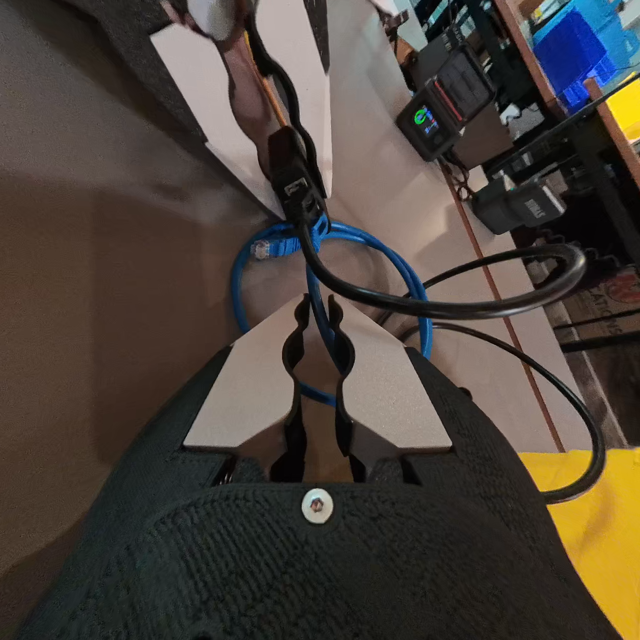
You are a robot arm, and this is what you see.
**So how far away from us is point 538,357 in this picture? Answer in m. Leave out the unit.**
0.395

**I'd like to know how much farther point 447,326 is than point 283,96 from where the camera is. Answer in m. Leave out the unit.**
0.095

**i need the depth for point 596,323
Answer in m. Leave out the unit.**
2.872

**What distance is there between point 447,326 and point 305,1? Answer in m. Leave out the unit.**
0.248

**Say the depth of point 329,177. Answer in m. Leave out the unit.**
0.180

**please estimate depth for point 305,1
Answer in m. Leave out the unit.**
0.122

**Does the gap between the lens and point 316,318 exceed 0.3 m?**
No.

**Please determine how far apart point 316,318 and point 538,357 are. Answer in m. Leave out the unit.**
0.417

